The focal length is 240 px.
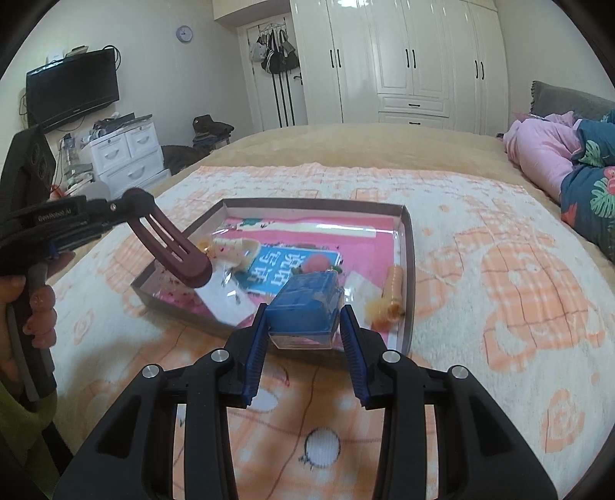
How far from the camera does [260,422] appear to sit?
0.461 feet

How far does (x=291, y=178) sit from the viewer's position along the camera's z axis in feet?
1.716

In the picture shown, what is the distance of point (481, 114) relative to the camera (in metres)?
1.663

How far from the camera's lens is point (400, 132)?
3.414ft

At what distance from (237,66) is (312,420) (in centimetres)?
361.3

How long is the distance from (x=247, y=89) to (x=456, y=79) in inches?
106.44

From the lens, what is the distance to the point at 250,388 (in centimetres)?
6.9

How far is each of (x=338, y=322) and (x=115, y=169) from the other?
1600mm

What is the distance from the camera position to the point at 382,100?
2.004 m

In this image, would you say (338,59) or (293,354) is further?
(338,59)

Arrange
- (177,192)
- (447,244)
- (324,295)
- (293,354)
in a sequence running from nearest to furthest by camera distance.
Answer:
1. (324,295)
2. (293,354)
3. (447,244)
4. (177,192)

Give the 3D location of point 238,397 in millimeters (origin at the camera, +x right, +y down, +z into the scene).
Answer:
(-21, 46, 63)

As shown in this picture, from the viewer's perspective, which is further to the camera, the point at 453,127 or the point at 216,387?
the point at 453,127

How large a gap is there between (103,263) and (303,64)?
263.9 cm

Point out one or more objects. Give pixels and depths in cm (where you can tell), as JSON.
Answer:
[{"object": "orange spiral hair tie", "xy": [394, 296]}, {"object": "maroon hair clip", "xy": [173, 250], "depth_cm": 16.7}, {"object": "orange-and-white patterned towel", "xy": [500, 269], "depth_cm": 22.0}, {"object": "blue box", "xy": [306, 308], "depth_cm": 11.1}]

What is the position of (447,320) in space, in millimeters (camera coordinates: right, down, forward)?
(134, 64, 188)

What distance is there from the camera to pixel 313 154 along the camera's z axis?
27.96 inches

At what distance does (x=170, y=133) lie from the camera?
68.76 inches
